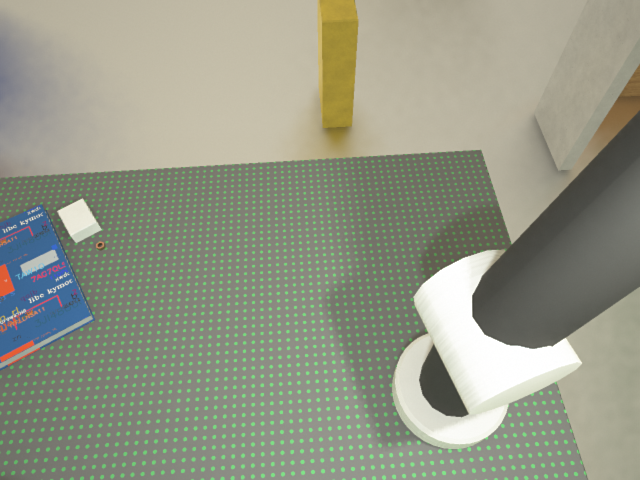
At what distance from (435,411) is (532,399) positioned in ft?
0.39

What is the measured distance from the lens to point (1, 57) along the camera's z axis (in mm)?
2034

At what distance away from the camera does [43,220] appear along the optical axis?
0.63m

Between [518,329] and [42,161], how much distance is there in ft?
5.98

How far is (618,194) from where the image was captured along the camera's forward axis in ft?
0.78

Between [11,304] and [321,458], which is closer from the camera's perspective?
[321,458]

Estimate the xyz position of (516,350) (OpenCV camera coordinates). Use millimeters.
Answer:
(130, 73, 325)

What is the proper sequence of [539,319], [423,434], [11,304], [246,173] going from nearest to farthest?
[539,319] < [423,434] < [11,304] < [246,173]

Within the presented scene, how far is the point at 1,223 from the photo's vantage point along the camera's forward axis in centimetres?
62.5

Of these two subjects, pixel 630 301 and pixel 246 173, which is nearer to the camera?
pixel 246 173

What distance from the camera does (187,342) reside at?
0.55m

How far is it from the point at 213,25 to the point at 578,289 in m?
2.18

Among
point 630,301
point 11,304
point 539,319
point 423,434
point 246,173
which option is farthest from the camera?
point 630,301

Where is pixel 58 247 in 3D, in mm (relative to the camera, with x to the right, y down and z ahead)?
(-321, 9, 605)

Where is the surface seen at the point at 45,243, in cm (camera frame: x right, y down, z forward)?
(-33.9, 0.4, 60.8)

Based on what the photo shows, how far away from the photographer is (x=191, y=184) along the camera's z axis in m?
0.67

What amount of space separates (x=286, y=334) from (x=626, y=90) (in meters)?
1.87

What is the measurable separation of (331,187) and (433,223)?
0.14 m

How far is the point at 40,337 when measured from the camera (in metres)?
0.54

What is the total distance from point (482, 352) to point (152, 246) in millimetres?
436

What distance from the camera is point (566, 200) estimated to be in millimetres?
270

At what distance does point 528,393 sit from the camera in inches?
14.94
